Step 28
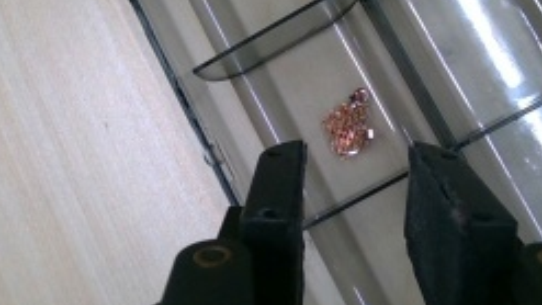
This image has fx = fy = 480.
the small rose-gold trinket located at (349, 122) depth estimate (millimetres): 166
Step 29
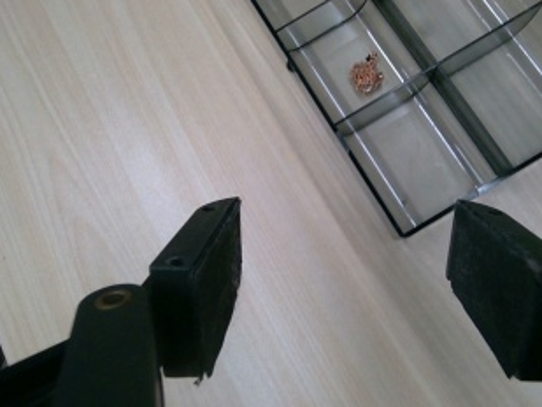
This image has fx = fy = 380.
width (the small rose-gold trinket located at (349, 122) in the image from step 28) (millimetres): 18
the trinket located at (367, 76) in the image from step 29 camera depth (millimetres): 209
